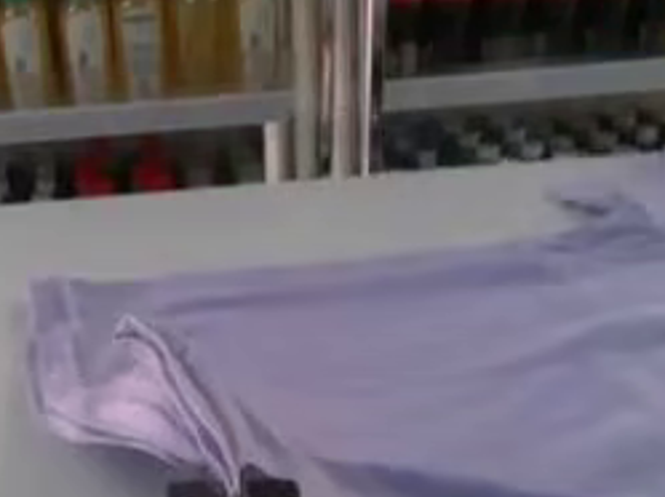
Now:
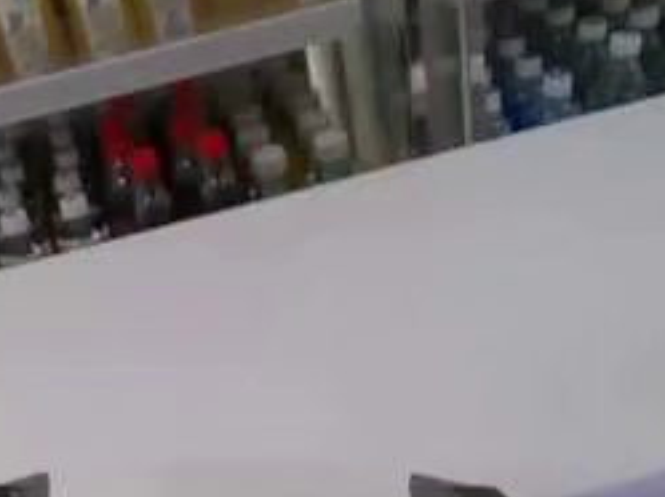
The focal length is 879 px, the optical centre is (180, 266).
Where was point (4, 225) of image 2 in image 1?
out of view
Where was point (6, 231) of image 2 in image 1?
out of view
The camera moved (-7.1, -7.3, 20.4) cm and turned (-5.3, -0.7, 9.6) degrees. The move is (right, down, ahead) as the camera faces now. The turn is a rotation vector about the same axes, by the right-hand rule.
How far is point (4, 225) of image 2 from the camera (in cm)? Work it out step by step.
Match in image 1: out of view, so can't triangulate
Depth by eye ≈ 95.6 cm
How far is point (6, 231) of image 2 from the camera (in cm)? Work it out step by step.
Match in image 1: out of view, so can't triangulate
Depth by eye ≈ 95.7 cm
